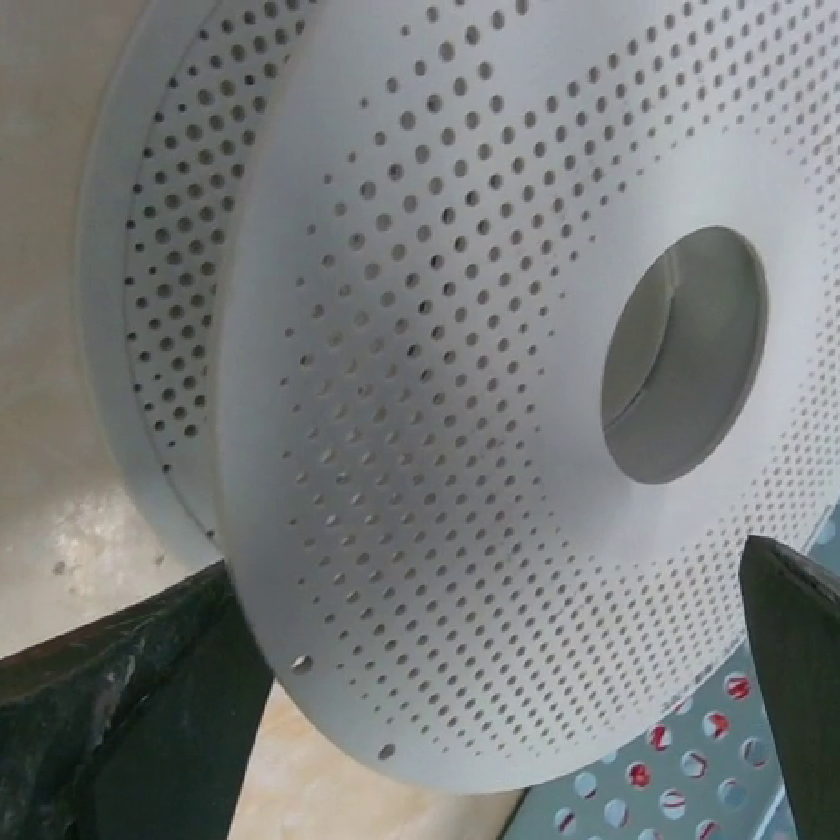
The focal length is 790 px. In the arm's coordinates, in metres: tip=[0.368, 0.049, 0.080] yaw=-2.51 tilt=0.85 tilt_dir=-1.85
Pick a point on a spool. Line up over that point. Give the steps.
Spool: pixel (455, 420)
Where the gripper would land: (514, 550)
Offset right in the picture ~ -0.018 m
Offset up in the picture ~ 0.032 m
Picture right, in the arm's axes = (cos(yaw), sin(yaw)) = (cos(-2.51), sin(-2.51)) = (-0.807, -0.590)
Picture up, in the arm's axes = (-sin(yaw), cos(yaw)) = (0.590, -0.807)
Move = offset right * picture right + offset up * picture up = -0.018 * (-0.807, -0.590) + 0.032 * (0.590, -0.807) = (0.033, -0.015) m
Goal = tip + move = (0.368, 0.049) + (0.033, -0.015) = (0.401, 0.034) m
Length of the move = sqrt(0.033**2 + (-0.015)**2) = 0.036 m
Lined up before moving (within 0.02 m)? 0.036 >= 0.02, so no
